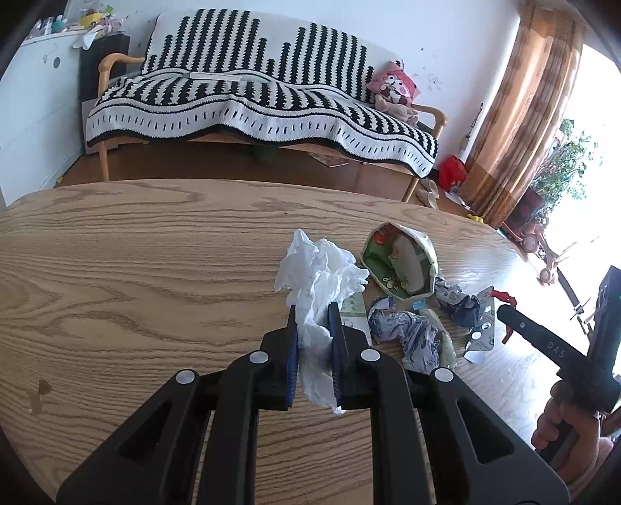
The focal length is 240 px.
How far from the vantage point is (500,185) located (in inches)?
61.10

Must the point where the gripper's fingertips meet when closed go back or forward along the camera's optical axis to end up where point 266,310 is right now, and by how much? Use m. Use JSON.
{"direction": "forward", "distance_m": 0.060}

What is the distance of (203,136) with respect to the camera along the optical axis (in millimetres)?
750

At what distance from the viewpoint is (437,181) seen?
2121 millimetres

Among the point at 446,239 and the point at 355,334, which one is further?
the point at 446,239

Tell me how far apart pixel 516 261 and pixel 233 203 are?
0.64 m

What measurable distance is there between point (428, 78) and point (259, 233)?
2048mm

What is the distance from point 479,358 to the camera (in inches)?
8.23

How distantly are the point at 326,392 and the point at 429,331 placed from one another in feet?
0.40

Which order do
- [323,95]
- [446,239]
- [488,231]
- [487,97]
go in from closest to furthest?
[446,239]
[488,231]
[323,95]
[487,97]

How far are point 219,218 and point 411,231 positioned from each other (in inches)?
7.90

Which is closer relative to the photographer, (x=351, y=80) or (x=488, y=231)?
(x=488, y=231)

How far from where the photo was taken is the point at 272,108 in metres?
0.75

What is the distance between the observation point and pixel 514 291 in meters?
0.34

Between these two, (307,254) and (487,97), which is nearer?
(307,254)

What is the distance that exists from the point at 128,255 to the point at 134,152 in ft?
4.49

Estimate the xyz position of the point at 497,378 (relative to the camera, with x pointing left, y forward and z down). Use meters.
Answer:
(-0.226, 0.193, 0.153)

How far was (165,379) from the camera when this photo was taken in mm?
125

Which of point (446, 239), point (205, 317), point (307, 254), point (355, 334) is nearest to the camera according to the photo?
point (355, 334)

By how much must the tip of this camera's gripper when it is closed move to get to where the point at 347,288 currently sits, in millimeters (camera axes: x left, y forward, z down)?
(-21, 7, -14)

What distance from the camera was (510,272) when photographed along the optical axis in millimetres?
383

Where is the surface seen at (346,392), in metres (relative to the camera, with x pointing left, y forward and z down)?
(-0.010, 0.064, 0.043)

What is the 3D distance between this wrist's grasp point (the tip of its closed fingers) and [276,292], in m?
0.08

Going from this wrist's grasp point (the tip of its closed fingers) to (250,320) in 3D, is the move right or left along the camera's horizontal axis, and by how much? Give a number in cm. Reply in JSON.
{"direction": "left", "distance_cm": 4.8}

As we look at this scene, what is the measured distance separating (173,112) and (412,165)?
109.0 cm

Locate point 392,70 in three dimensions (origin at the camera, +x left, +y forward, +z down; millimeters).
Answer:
(-512, 1125, -1152)

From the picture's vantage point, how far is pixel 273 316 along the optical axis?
188 millimetres
